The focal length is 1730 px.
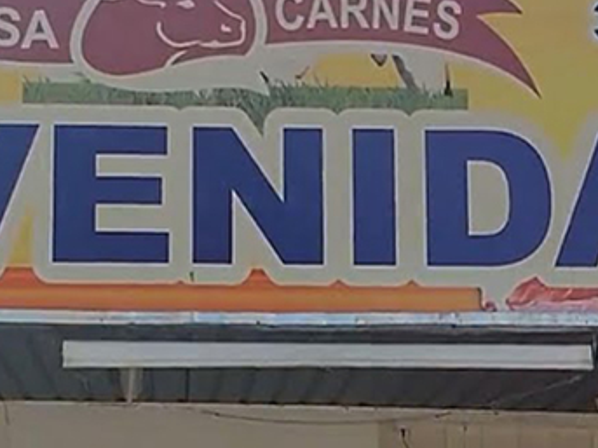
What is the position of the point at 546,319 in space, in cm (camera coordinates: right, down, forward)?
(119, 46, 837)

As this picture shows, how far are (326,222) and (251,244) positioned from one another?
411 mm

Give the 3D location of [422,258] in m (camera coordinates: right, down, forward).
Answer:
(0.63, 0.18, 8.91)

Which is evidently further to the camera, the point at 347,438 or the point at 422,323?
the point at 347,438

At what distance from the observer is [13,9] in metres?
9.12

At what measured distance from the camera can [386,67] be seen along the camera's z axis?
9.22 m

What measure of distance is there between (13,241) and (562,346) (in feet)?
9.18

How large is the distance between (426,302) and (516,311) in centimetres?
46

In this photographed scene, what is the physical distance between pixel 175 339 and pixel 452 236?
1.58m

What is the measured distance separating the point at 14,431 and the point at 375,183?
112 inches

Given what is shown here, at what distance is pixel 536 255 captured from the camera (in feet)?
29.4

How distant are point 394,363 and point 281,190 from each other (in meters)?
1.15

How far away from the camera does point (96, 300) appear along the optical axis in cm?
862

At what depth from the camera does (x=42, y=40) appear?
29.7ft

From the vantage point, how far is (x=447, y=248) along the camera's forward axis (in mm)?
8937

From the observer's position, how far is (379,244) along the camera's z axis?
29.2 ft

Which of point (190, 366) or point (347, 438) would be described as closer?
point (190, 366)

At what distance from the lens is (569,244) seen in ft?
29.6

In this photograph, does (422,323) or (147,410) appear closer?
(422,323)

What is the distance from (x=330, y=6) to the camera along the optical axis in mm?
9293

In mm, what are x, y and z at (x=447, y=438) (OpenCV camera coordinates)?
(922, 1334, 10766)
